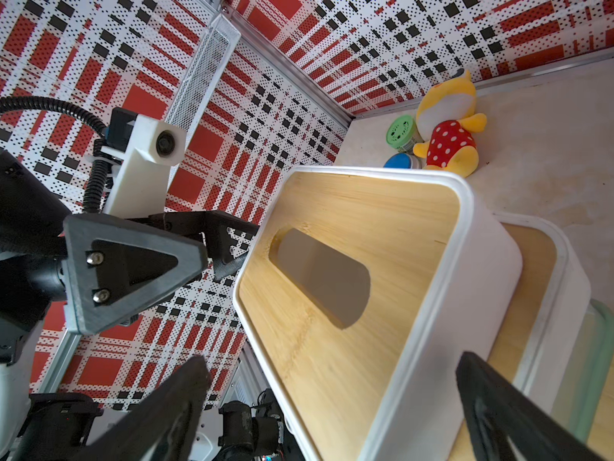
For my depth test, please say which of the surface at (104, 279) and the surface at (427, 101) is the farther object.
The surface at (427, 101)
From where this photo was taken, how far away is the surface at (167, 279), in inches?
Roughly 6.3 inches
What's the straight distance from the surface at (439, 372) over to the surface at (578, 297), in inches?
Roughly 3.8 inches
